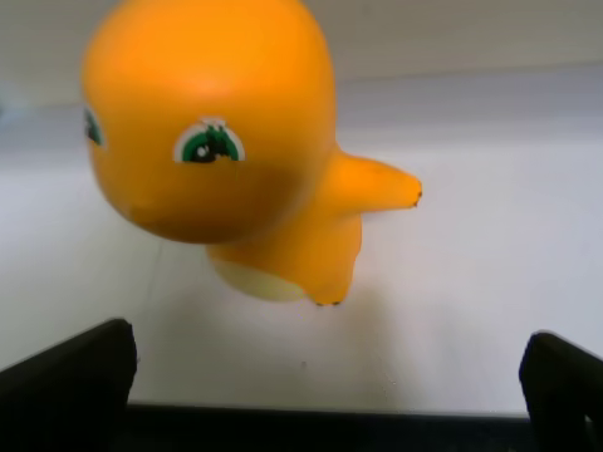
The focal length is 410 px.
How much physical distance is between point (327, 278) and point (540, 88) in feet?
0.615

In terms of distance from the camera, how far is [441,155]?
224mm

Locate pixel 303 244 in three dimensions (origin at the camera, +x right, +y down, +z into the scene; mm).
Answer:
(1, 6, 135)

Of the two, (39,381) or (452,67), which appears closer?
(39,381)

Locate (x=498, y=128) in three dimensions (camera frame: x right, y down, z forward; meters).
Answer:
(0.111, -0.055, 0.228)

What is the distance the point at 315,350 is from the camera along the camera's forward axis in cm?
17.7

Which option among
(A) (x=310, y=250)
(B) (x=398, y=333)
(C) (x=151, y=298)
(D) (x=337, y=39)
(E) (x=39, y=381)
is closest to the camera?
(E) (x=39, y=381)

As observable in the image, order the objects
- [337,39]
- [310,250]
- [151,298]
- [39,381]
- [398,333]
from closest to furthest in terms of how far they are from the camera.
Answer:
[39,381]
[310,250]
[398,333]
[151,298]
[337,39]

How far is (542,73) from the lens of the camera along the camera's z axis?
24.7 cm

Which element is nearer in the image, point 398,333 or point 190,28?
point 190,28

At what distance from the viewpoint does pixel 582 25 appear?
22.8 cm

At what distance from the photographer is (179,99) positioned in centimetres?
7.7

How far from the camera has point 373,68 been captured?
0.260 meters

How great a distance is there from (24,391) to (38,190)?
0.230m

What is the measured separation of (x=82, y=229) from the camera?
0.234 meters

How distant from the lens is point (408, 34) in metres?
0.238

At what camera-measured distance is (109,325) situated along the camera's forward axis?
0.304ft

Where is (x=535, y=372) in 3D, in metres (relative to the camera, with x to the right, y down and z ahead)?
(0.053, 0.033, 0.091)

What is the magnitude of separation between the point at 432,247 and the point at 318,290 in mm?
67

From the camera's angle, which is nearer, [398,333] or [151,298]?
[398,333]

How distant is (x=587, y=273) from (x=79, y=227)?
0.858ft

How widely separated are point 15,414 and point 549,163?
0.237 metres

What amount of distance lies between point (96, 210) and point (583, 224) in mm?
260
